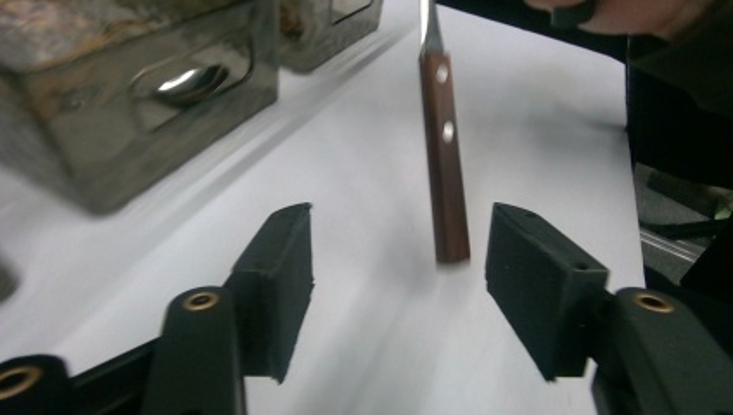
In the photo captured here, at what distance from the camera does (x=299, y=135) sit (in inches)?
10.04

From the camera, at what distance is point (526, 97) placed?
347 mm

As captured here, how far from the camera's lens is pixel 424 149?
0.873 ft

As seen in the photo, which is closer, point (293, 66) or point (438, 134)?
point (438, 134)

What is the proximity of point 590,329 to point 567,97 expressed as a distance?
0.352 metres

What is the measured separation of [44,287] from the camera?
0.155 meters

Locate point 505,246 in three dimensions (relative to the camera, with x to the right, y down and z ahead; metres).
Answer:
(0.033, 0.009, 0.090)

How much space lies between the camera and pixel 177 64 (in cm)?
18.0

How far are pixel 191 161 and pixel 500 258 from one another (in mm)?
191

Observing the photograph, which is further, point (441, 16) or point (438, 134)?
point (441, 16)

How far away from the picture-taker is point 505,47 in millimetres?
423

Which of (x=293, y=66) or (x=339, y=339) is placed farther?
(x=293, y=66)

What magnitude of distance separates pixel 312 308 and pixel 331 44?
246mm

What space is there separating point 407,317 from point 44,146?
17.2 cm

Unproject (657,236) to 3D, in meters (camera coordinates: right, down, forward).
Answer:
(0.871, 0.083, 1.113)

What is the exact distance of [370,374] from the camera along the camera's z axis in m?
0.153

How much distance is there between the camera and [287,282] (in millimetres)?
78
